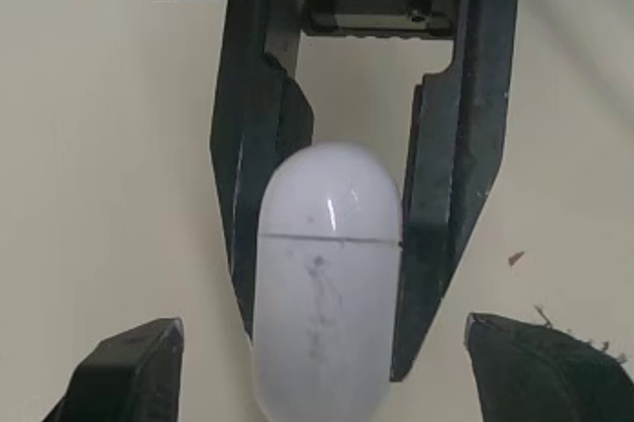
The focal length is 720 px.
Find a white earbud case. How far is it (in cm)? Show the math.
Location: (323, 290)
Edges: (255, 289), (396, 297)
Apparent size = √((396 - 255)² + (297 - 289)²) = 141 px
Actual size ≈ 1.9 cm
Depth = focal length · actual size / apparent size = 720 · 1.9 / 141 = 9.7 cm
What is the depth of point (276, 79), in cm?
12.7
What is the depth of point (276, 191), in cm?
10.1
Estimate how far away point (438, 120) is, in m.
0.114
